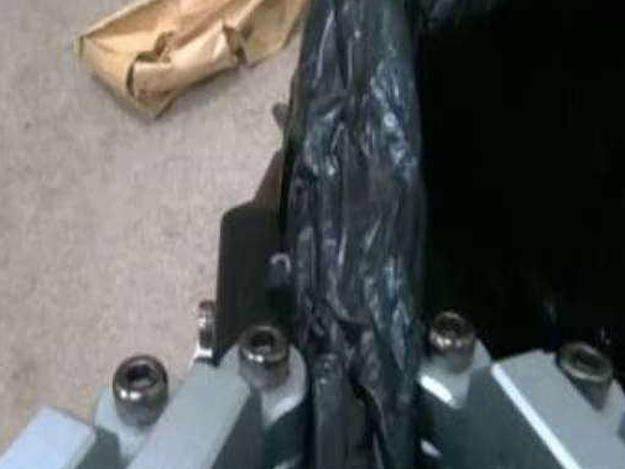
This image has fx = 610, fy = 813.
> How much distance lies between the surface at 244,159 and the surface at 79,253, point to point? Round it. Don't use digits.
Thirteen centimetres.
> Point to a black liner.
365,124
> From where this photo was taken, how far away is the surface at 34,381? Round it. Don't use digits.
Forty centimetres.
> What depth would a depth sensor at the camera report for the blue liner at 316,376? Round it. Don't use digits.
Not in this picture.
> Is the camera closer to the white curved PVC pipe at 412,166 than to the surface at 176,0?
Not visible.
